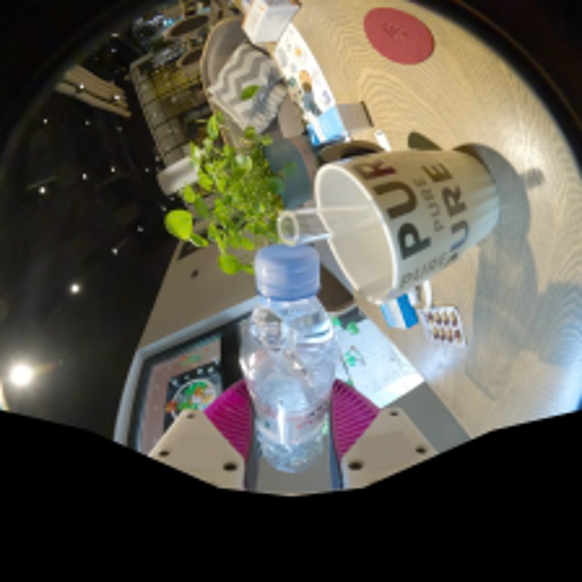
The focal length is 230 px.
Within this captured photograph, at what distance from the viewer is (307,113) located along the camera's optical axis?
1.064 feet

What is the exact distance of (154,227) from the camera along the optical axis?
4015 mm

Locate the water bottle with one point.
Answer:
(292, 365)

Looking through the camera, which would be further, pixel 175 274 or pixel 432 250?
pixel 175 274

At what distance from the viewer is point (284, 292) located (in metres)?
0.094

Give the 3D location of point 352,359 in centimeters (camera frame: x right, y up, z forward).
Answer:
(32.8, -38.6, 118.0)

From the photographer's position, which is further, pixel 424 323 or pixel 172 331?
pixel 172 331

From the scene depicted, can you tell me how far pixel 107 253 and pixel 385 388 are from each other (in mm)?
3464

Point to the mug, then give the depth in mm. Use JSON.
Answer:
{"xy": [417, 214], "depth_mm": 88}

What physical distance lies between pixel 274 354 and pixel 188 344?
1.899 metres

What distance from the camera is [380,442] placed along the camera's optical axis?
0.071 metres

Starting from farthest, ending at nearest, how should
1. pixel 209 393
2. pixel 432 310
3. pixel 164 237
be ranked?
pixel 164 237 → pixel 209 393 → pixel 432 310

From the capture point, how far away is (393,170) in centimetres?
9.2

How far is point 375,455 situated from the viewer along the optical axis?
0.064 meters

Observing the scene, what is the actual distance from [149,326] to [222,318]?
961mm

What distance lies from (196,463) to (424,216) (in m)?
0.141

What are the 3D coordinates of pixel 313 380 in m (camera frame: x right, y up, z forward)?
(0.010, -0.043, 0.101)

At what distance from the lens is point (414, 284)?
0.109 meters

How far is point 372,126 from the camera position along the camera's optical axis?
0.674 feet
